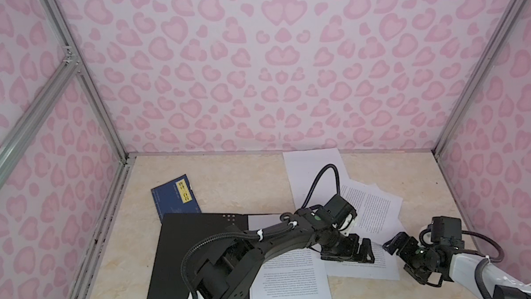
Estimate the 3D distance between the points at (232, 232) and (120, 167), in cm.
83.8
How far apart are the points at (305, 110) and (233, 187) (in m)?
0.359
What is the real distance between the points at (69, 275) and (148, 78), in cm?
63.1
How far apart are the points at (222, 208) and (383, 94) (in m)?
0.644
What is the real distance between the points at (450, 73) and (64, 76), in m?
1.119
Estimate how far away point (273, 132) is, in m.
1.207
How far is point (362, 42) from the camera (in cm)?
95.3
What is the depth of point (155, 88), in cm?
106.2
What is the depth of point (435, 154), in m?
1.243
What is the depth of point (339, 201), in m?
0.788
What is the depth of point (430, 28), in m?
0.918
